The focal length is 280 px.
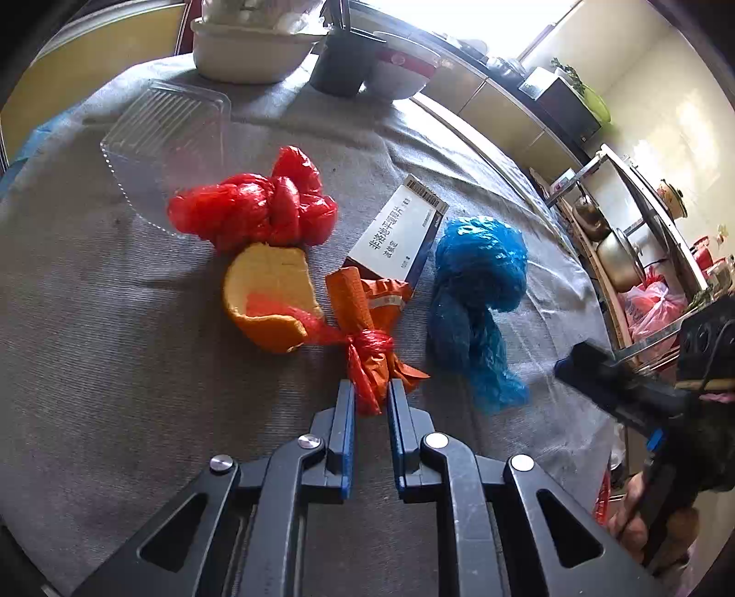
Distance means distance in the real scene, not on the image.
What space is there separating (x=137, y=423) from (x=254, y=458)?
0.06m

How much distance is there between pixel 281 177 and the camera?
0.13m

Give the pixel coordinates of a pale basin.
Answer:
(248, 51)

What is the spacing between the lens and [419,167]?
28.1 centimetres

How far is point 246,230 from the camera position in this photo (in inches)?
4.66

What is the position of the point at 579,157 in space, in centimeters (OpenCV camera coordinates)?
(127.7, -95.1, 113.1)

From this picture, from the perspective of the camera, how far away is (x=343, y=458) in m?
0.07

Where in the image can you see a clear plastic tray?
(166, 133)

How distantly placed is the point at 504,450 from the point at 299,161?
23.1 centimetres

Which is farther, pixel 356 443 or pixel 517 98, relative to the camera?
pixel 517 98

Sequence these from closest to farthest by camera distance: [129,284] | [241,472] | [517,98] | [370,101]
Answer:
1. [241,472]
2. [129,284]
3. [370,101]
4. [517,98]

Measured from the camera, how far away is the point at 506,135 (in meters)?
1.14

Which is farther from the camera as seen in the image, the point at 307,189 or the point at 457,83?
the point at 457,83

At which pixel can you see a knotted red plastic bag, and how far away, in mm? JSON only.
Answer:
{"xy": [257, 207], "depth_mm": 118}

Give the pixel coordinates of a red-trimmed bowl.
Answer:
(404,69)

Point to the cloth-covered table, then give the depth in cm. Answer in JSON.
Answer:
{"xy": [138, 345], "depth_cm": 10.2}

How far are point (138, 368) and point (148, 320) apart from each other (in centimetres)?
2.5

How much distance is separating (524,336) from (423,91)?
1398mm

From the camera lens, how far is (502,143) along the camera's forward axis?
118.4 cm

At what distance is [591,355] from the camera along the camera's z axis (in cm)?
11.1

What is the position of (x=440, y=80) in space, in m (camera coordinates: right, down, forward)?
(0.359, -1.147, 0.986)

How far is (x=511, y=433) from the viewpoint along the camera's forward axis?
0.18m

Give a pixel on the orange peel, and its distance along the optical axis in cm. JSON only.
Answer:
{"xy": [269, 273], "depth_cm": 12.5}
